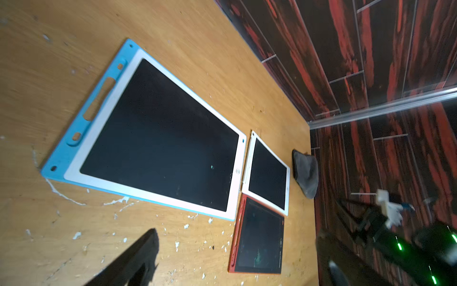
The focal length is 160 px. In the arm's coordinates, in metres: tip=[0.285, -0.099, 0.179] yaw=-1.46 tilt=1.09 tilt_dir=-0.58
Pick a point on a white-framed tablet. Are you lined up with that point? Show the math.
White-framed tablet: pixel (157, 133)
Spot straight below the gripper: (234, 235)
Offset right in the image ≈ 0.022 m (measured in the arm's xy plane; from this camera angle, the point appears left of the landing spot)
Offset up in the image ≈ 0.104 m
Image right, in the arm's axes = (cos(yaw), sin(yaw)) = (cos(-1.46), sin(-1.46)) = (0.111, -0.994)
Image up, in the arm's axes = (-sin(yaw), cos(yaw)) = (0.994, 0.111)
Move = offset right × image right + offset up × image up = 0.022 × (0.111, -0.994) + 0.104 × (0.994, 0.111) = (0.106, -0.010) m
Target = tip + move = (0.285, -0.099) + (0.106, -0.010) = (0.391, -0.109) m
Distance to move = √(0.106² + (-0.010)²) = 0.106 m
Lined up (within 0.02 m)? 0.106 ≥ 0.02, so no
